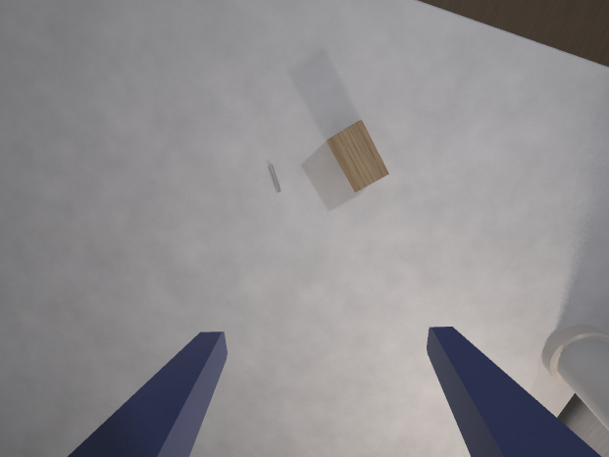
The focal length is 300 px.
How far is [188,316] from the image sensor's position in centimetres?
42.2

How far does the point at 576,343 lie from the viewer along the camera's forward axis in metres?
0.35

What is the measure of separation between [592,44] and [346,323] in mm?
1436

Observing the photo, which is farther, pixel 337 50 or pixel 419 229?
pixel 419 229

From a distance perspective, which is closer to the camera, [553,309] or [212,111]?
[212,111]

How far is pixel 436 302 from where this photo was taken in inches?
14.87

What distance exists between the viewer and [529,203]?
0.33 meters

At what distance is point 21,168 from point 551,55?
1.967ft

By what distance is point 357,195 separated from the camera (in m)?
0.34

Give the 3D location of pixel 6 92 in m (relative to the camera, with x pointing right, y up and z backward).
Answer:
(-0.322, 0.148, -0.351)

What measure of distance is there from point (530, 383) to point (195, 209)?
523mm

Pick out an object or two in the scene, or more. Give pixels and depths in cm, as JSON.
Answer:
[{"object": "block", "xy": [357, 156], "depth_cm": 29.0}]

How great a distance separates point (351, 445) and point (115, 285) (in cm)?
43.1

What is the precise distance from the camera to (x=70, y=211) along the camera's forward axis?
389 mm

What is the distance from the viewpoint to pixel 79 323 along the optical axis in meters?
0.44

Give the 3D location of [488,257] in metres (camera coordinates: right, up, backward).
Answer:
(0.232, -0.036, -0.351)

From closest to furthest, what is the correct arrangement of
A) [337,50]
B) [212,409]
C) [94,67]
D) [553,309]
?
[337,50], [94,67], [553,309], [212,409]

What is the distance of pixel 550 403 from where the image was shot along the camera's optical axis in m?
0.41
